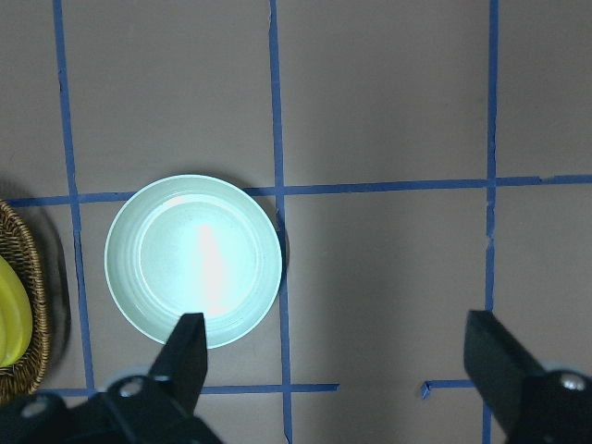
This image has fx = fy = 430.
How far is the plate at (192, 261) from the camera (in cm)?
48.0
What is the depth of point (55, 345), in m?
0.52
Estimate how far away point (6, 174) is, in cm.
49.8
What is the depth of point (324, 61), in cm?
47.6
